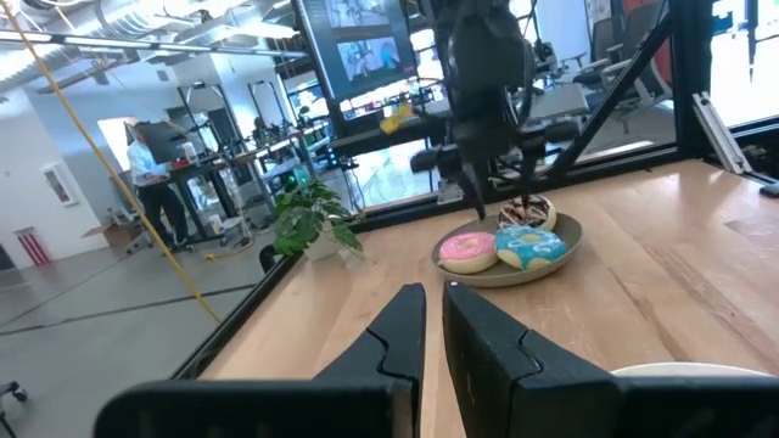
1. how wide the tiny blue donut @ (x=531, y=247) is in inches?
3.0
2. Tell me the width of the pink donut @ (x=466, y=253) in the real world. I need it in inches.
2.8
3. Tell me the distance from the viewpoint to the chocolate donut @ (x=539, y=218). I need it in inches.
21.1
